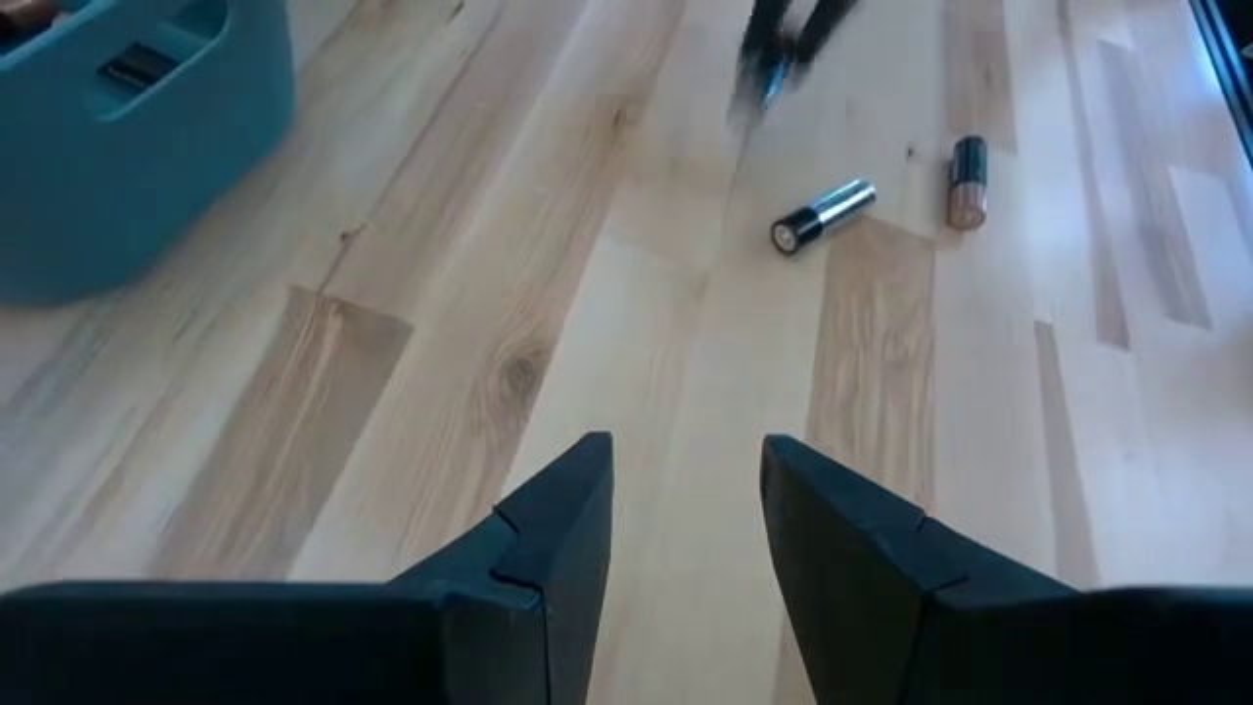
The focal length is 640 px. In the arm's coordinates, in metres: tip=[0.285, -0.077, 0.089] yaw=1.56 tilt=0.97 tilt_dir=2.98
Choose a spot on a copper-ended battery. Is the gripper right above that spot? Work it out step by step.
Copper-ended battery: pixel (968, 173)
Where the gripper would land: (607, 590)
Gap right in the image ≈ 0.150 m
Gap up in the image ≈ 0.178 m
Image right, in the arm's axes = (cos(yaw), sin(yaw)) = (cos(1.56), sin(1.56)) = (0.011, 1.000)
Image up, in the arm's axes = (-sin(yaw), cos(yaw)) = (-1.000, 0.011)
Move = gap right × image right + gap up × image up = 0.150 × (0.011, 1.000) + 0.178 × (-1.000, 0.011) = (-0.176, 0.152) m
New position = tip + move = (0.285, -0.077) + (-0.176, 0.152) = (0.109, 0.075) m
Distance to move = √((-0.176)² + 0.152²) = 0.233 m
Lined up (within 0.02 m)? 0.233 ≥ 0.02, so no
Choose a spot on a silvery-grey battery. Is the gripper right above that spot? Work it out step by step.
Silvery-grey battery: pixel (833, 212)
Where the gripper would land: (607, 590)
Gap right in the image ≈ 0.082 m
Gap up in the image ≈ 0.143 m
Image right, in the arm's axes = (cos(yaw), sin(yaw)) = (cos(1.56), sin(1.56)) = (0.011, 1.000)
Image up, in the arm's axes = (-sin(yaw), cos(yaw)) = (-1.000, 0.011)
Move = gap right × image right + gap up × image up = 0.082 × (0.011, 1.000) + 0.143 × (-1.000, 0.011) = (-0.142, 0.084) m
New position = tip + move = (0.285, -0.077) + (-0.142, 0.084) = (0.143, 0.007) m
Distance to move = √((-0.142)² + 0.084²) = 0.165 m
Lined up (within 0.02 m)? 0.165 ≥ 0.02, so no
